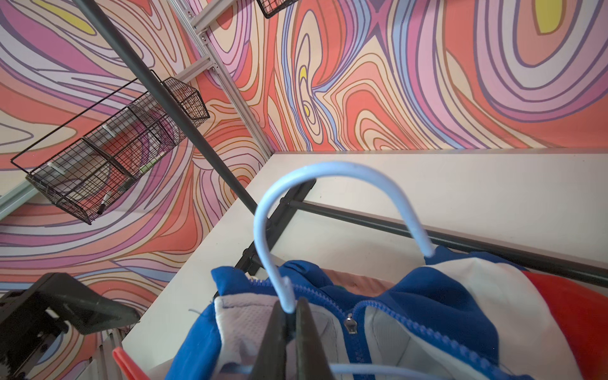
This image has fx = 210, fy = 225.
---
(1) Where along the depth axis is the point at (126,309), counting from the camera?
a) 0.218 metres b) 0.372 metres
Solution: a
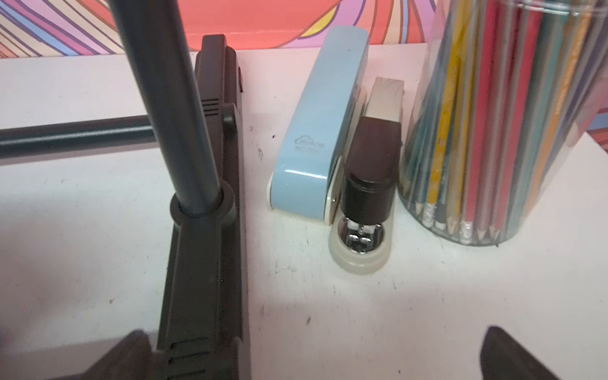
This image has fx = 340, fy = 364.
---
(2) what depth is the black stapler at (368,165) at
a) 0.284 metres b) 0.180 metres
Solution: b
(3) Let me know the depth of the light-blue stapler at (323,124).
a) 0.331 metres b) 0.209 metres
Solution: b
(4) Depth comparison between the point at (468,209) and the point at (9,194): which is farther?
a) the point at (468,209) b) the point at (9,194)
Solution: b
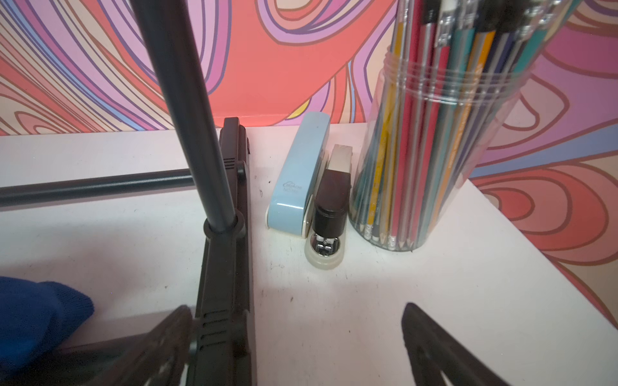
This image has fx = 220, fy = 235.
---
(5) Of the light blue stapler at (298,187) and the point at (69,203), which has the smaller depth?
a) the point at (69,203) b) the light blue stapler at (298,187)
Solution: b
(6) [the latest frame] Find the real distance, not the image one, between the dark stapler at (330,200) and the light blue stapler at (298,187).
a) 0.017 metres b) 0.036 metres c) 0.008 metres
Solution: b
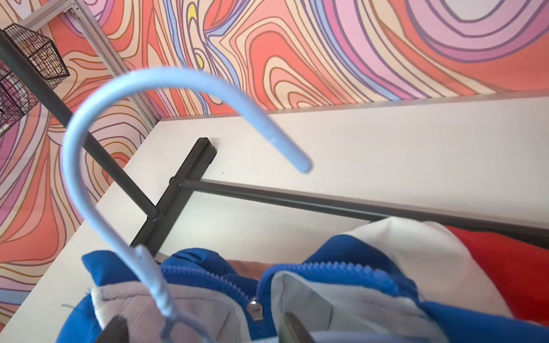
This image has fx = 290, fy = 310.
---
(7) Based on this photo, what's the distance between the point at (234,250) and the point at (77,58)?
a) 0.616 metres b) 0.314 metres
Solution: a
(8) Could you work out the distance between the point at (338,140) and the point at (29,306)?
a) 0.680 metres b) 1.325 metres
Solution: a
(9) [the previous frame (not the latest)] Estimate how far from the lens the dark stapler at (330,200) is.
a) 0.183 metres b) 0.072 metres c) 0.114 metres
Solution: a
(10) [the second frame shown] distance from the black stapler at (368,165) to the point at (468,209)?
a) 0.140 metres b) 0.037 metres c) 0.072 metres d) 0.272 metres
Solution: c
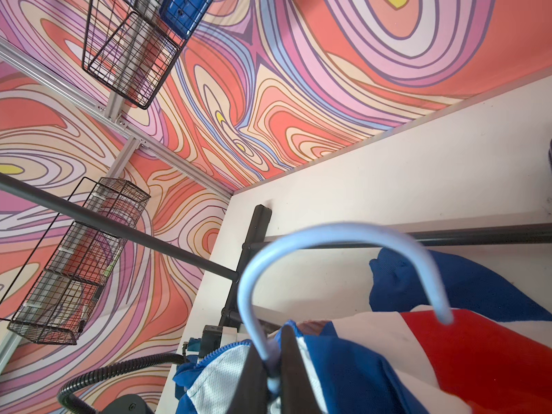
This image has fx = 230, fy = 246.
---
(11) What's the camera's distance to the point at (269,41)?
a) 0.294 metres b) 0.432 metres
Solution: b
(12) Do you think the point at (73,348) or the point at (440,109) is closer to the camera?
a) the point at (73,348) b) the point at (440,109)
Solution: b
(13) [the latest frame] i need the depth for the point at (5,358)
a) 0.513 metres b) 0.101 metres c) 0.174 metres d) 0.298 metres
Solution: a
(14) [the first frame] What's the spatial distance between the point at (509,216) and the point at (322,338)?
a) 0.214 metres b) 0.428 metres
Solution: b
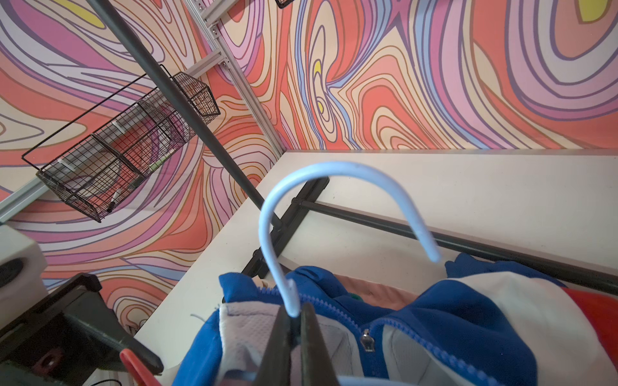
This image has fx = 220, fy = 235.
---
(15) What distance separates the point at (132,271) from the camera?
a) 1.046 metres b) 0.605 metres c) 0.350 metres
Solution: b
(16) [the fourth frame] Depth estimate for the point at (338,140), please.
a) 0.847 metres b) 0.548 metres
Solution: b
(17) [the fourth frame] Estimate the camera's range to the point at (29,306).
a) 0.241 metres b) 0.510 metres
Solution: b
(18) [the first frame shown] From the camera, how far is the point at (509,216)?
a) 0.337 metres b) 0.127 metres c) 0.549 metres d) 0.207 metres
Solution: a
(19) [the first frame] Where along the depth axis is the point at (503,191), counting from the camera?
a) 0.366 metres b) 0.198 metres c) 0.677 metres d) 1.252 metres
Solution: a
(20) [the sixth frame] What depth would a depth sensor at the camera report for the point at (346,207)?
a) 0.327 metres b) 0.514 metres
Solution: b
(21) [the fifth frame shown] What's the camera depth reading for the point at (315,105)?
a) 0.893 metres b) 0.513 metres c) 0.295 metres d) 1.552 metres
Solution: b
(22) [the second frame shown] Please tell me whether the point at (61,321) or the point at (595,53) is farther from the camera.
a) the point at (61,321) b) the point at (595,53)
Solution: a
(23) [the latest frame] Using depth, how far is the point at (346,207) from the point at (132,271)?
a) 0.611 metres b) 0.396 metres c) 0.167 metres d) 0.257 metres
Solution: a
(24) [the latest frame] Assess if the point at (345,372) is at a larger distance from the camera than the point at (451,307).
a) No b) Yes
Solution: a
